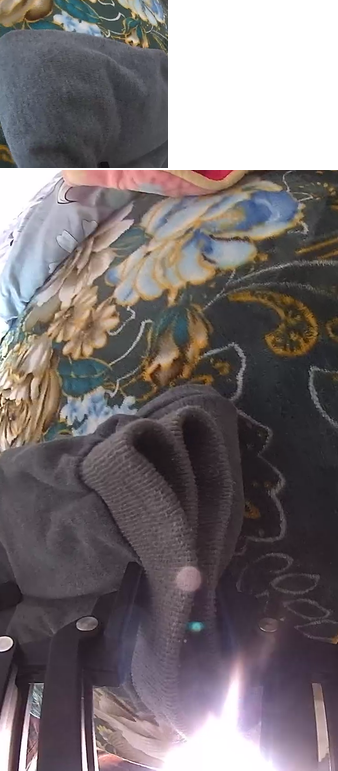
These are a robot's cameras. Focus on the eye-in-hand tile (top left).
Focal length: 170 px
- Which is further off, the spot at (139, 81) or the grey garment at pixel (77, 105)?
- the spot at (139, 81)
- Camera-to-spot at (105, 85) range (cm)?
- 10.4 centimetres
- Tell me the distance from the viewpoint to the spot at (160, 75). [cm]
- 14.6 centimetres
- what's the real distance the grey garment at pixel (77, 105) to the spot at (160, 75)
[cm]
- 9.5 centimetres
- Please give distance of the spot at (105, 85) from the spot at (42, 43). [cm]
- 4.6 centimetres
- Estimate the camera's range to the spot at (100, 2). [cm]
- 24.4 centimetres
